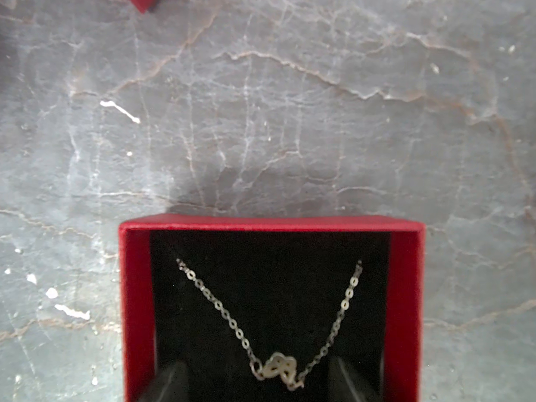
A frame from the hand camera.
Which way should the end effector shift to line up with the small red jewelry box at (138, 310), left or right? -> That's left.
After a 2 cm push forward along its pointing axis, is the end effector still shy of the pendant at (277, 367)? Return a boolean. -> false
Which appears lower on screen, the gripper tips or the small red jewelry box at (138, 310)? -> The gripper tips are lower in the 2D image.
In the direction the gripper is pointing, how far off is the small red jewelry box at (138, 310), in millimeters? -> The small red jewelry box at (138, 310) is 10 mm ahead.
